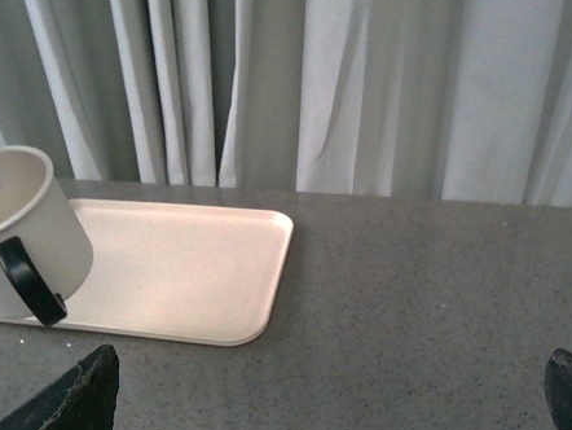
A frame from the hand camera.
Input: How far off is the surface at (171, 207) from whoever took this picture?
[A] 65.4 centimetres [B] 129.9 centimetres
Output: A
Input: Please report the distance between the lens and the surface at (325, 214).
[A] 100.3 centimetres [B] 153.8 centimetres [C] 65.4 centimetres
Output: C
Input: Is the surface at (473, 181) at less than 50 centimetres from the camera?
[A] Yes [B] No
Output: B
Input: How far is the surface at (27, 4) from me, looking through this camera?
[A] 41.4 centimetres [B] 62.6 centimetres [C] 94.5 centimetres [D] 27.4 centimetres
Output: B
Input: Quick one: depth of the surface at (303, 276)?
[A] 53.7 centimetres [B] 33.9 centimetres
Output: A
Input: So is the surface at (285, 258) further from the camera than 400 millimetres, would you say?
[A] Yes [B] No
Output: A
